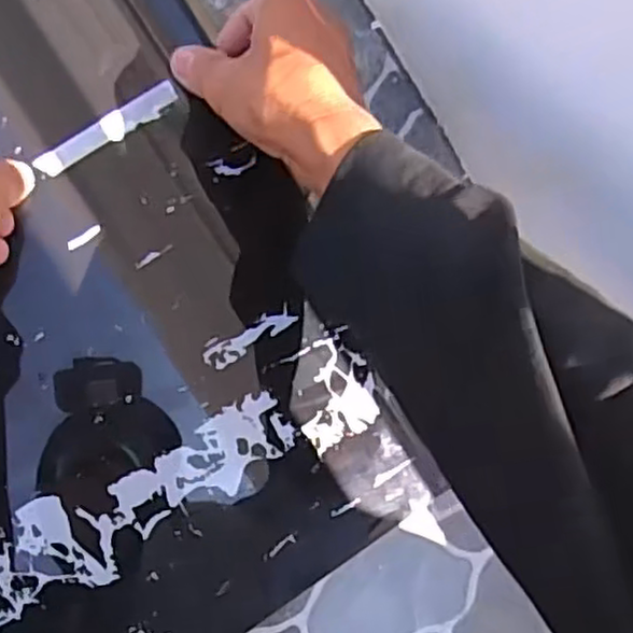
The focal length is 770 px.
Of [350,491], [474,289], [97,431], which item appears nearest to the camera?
[474,289]

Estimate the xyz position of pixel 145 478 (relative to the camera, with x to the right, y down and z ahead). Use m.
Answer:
(-0.101, 0.096, 0.439)

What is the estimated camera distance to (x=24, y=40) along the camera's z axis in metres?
0.44

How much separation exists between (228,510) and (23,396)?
0.49 meters

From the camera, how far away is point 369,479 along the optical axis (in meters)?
0.48

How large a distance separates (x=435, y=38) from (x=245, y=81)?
0.433 feet

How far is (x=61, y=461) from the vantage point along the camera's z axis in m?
0.89

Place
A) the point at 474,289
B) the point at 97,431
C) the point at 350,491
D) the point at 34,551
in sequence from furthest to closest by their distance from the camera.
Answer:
the point at 97,431 > the point at 350,491 > the point at 34,551 > the point at 474,289

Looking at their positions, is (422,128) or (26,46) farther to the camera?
(422,128)

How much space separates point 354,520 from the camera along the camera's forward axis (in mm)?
474

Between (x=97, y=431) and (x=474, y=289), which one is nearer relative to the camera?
(x=474, y=289)

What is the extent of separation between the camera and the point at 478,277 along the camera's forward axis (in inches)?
13.00

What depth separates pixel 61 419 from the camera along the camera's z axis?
0.88 m

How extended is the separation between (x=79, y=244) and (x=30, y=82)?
0.10 metres

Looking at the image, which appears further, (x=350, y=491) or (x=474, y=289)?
(x=350, y=491)

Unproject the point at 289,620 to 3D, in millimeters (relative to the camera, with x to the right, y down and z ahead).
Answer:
(-17, 192, 468)

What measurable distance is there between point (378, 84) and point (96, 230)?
19.9cm

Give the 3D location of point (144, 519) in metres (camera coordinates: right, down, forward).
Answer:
(-0.101, 0.120, 0.437)

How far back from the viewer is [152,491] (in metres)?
0.44

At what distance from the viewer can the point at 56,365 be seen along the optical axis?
0.86 m

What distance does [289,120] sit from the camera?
388 mm

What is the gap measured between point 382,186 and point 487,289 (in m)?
0.07

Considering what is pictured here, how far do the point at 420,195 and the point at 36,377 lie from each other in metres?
0.63
